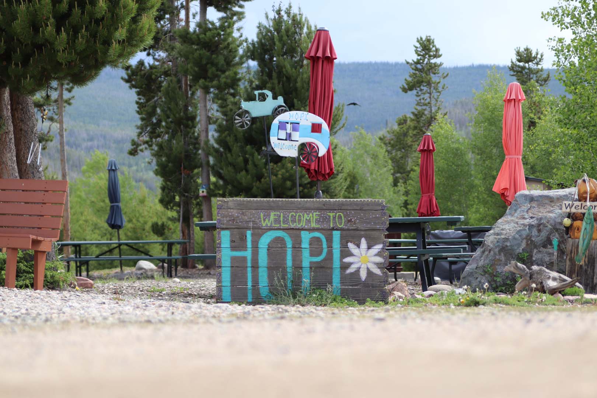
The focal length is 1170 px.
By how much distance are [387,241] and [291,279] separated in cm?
124

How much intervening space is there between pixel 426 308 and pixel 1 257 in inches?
266

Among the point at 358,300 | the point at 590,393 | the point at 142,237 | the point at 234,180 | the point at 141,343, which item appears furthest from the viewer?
the point at 142,237

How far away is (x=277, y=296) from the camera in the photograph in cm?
1285

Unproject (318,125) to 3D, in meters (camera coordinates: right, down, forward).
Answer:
(0.29, -1.04, 16.64)

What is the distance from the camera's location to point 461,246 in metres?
18.8

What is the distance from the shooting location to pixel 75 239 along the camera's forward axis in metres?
77.2

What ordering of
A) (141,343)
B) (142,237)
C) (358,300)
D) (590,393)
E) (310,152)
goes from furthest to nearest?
1. (142,237)
2. (310,152)
3. (358,300)
4. (141,343)
5. (590,393)

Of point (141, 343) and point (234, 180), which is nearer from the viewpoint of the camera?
point (141, 343)

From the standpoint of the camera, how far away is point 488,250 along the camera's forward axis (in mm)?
15070

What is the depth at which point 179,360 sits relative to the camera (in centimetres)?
519

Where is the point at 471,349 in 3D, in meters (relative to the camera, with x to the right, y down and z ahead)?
(0.78, 0.68, 5.27)

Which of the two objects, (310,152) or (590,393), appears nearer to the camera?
(590,393)

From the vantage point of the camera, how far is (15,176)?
16250mm

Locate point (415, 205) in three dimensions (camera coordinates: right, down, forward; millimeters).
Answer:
(7492, 388, 74687)

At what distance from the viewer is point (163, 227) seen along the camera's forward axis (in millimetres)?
46687

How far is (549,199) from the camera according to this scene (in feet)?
52.4

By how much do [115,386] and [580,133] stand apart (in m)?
32.2

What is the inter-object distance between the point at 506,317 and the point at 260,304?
529 centimetres

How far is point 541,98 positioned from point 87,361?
61328 millimetres

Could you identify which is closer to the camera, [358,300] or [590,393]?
[590,393]

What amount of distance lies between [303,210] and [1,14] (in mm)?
5119

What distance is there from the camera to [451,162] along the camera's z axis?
6862 centimetres
